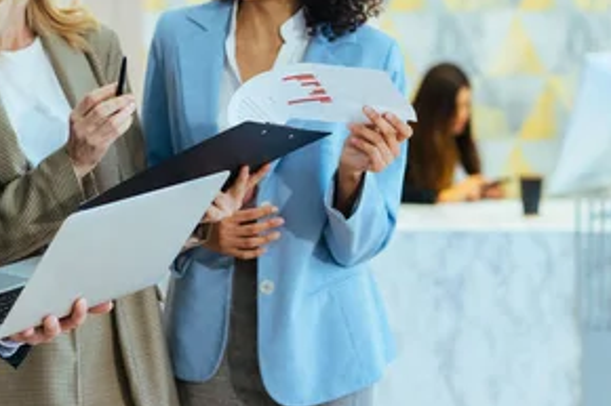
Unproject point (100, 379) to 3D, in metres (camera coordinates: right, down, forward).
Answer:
(-0.32, 0.28, 2.67)

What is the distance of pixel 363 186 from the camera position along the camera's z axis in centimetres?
276

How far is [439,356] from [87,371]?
2550 mm

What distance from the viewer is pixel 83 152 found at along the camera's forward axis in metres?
2.51

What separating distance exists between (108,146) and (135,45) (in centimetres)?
491

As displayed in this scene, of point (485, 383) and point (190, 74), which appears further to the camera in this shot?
point (485, 383)

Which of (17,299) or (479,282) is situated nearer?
(17,299)

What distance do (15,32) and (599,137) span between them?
2900 millimetres

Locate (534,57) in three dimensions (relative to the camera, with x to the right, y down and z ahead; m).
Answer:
(0.99, -0.63, 7.40)

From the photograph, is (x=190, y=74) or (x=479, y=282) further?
(x=479, y=282)

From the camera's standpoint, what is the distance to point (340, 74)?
2607 mm

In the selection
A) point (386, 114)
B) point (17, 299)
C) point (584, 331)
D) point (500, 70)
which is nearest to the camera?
point (17, 299)

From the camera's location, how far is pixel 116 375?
2704mm

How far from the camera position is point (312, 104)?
2.64 meters

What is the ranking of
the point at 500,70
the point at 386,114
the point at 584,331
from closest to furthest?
1. the point at 386,114
2. the point at 584,331
3. the point at 500,70

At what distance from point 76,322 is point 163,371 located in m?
0.58

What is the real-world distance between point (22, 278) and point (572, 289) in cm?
316

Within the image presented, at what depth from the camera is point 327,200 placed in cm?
279

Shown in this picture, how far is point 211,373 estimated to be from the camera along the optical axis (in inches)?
111

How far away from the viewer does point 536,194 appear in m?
5.28

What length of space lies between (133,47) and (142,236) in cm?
528

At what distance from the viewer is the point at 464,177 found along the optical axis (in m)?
6.53

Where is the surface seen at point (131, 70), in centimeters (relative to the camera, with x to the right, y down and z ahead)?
(-75, -57, 732)
